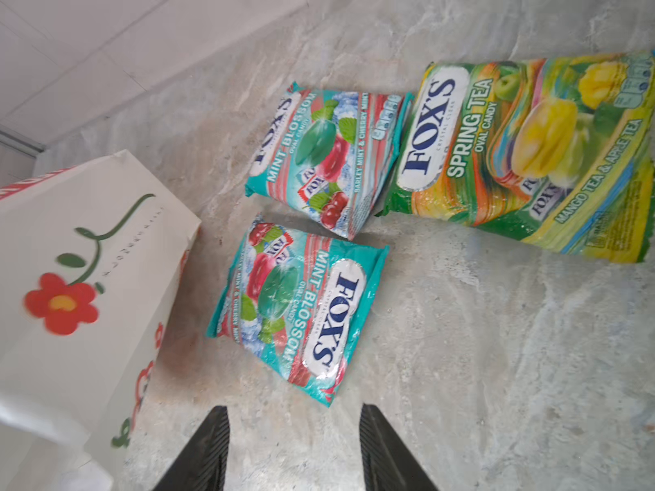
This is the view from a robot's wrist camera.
What is the true 3D distance from the spot at pixel (x=489, y=224) to the spot at pixel (x=496, y=78)? Tell me briefly. -> Around 0.101 metres, point to point.
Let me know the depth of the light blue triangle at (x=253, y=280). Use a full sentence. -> I can't tell, because I don't see any light blue triangle.
Give the pixel coordinates of a green-yellow packet. -> (x=530, y=148)
